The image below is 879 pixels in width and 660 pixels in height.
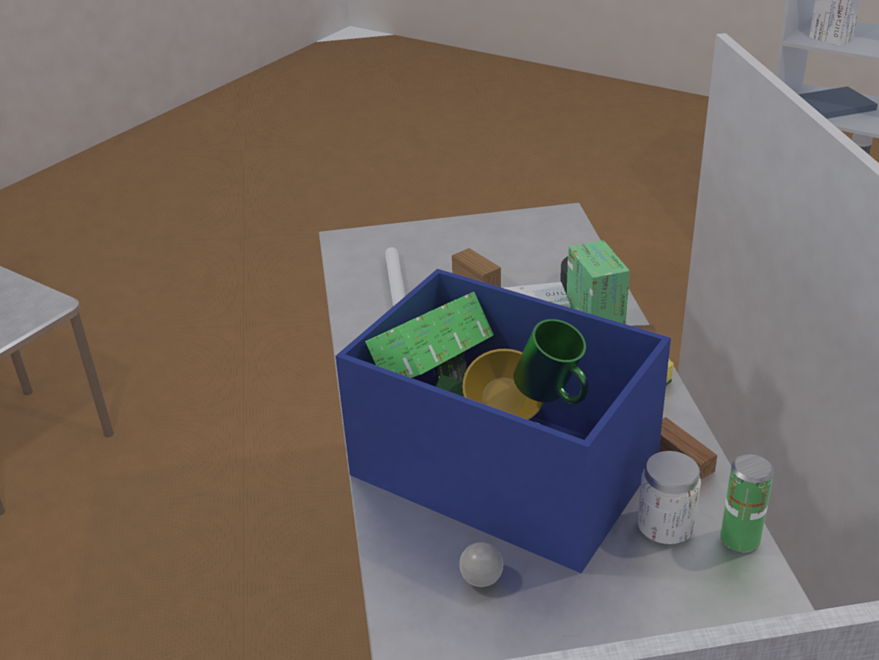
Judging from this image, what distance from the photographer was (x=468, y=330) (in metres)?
1.510

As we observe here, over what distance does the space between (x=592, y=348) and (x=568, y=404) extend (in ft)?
0.399

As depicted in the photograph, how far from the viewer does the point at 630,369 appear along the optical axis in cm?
147.1

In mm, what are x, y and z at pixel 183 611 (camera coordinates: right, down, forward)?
(-617, 679, 2492)

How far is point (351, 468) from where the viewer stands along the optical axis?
1.526 m

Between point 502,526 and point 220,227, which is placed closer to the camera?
point 502,526

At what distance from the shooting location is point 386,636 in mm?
1292

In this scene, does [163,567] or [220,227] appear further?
[220,227]

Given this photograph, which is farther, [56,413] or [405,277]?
[56,413]

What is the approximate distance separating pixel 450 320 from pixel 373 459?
0.750 ft

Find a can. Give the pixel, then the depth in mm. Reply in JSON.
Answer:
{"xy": [746, 502], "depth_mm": 1327}

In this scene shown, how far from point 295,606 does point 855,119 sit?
6.950 feet

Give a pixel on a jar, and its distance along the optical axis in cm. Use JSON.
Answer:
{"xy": [669, 497], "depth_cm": 134.7}

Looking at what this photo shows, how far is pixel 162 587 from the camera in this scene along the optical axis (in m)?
2.559

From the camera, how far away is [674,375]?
1.705 meters

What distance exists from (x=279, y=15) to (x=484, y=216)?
3.756 metres

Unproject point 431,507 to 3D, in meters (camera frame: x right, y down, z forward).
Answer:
(-0.011, 0.251, 1.468)

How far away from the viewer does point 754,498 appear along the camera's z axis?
1320 millimetres

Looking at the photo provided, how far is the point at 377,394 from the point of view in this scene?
55.35 inches
